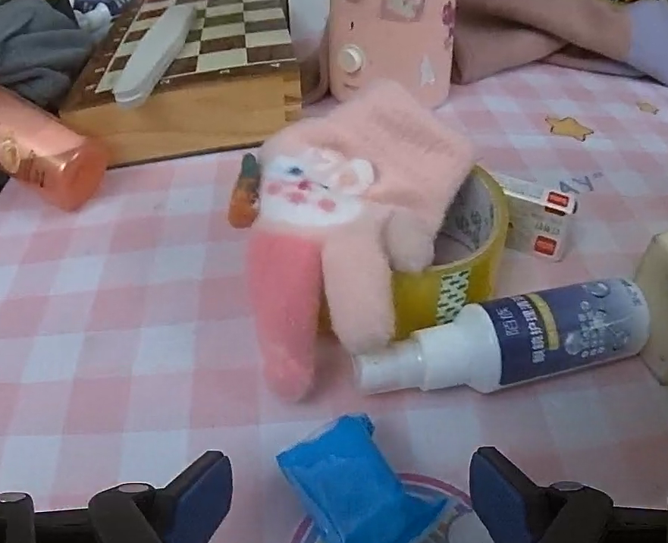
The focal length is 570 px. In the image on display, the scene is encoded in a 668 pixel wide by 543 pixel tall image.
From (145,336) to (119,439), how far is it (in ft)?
0.16

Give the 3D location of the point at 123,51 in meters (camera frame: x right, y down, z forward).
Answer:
(-0.146, -0.155, 0.357)

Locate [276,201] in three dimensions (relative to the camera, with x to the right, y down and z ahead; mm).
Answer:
(-21, -26, 205)

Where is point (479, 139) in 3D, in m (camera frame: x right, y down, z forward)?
(0.091, -0.084, 0.345)

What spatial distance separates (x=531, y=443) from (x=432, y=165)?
0.12m

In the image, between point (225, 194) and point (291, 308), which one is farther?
point (225, 194)

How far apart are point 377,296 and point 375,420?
0.158 ft

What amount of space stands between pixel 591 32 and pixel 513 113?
0.472 ft

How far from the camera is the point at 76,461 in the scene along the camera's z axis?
0.598ft

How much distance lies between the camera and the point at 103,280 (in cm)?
25.3

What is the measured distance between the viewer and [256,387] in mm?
207

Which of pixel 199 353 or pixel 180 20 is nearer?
pixel 199 353

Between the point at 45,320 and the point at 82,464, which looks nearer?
the point at 82,464

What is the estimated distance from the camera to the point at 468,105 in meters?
0.38

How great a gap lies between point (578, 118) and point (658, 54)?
0.15 m

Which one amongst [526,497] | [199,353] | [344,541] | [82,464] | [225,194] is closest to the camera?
[526,497]

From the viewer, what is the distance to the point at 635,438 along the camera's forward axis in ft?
0.60

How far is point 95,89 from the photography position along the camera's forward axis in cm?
31.1

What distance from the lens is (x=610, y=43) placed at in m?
0.42

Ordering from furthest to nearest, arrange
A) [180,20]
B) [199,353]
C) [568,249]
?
1. [180,20]
2. [568,249]
3. [199,353]

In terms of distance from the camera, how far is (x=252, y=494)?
0.572 feet

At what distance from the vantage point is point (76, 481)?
0.579ft

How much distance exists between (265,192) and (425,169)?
0.07 metres
